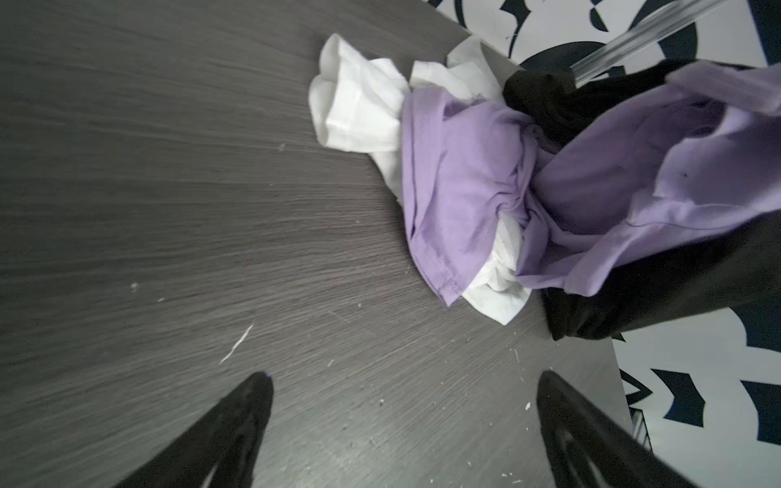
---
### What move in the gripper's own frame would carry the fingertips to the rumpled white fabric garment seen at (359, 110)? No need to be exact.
1in left, 3in up and 7in forward from the fingertips.

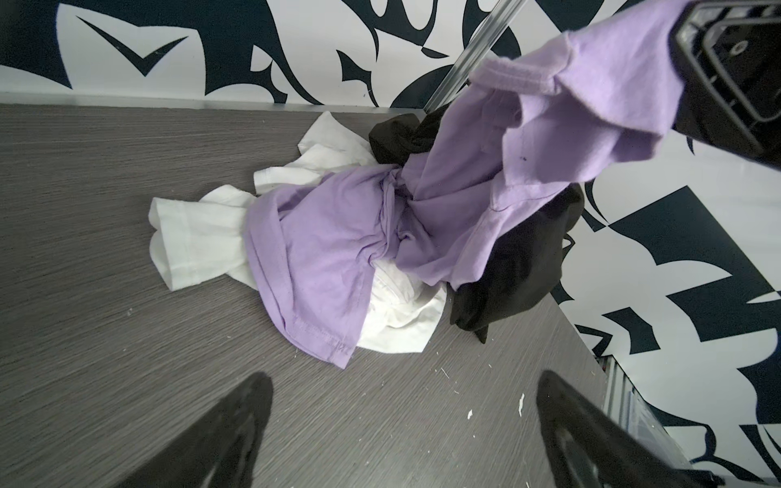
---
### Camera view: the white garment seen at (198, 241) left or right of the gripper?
The white garment seen at (198, 241)? left.

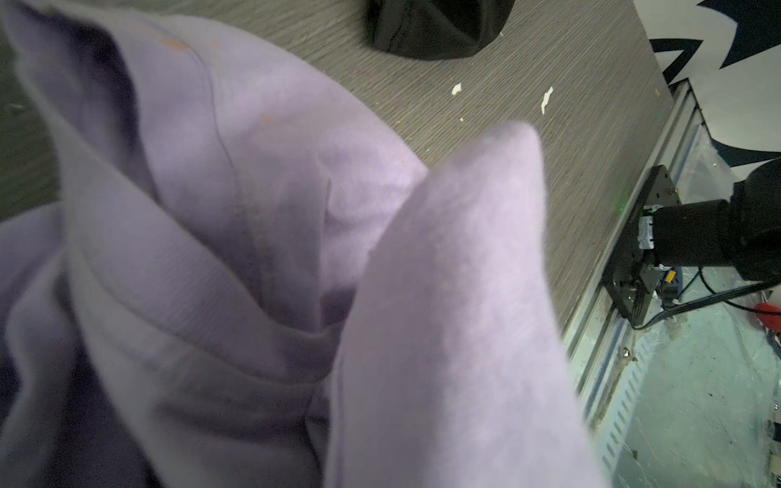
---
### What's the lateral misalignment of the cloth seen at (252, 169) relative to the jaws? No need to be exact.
Close to 2in left.

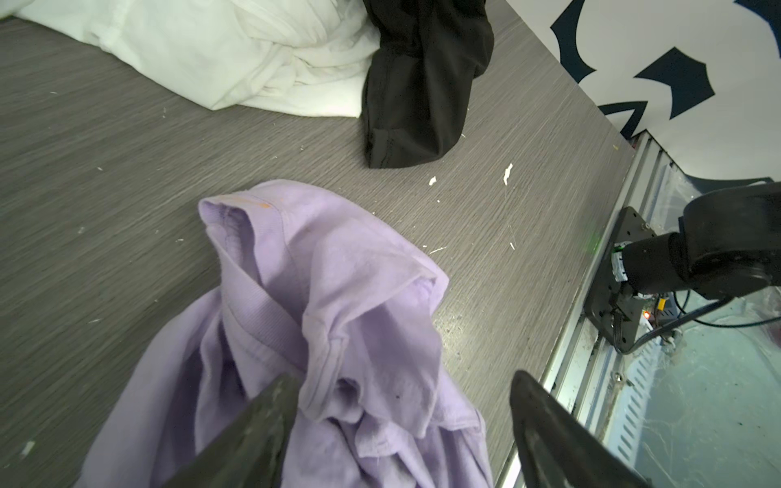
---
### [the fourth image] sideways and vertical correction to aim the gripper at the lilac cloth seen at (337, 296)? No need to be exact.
1in left and 0in up should do it.

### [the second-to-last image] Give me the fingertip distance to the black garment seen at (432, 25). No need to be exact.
My estimate: 7in.

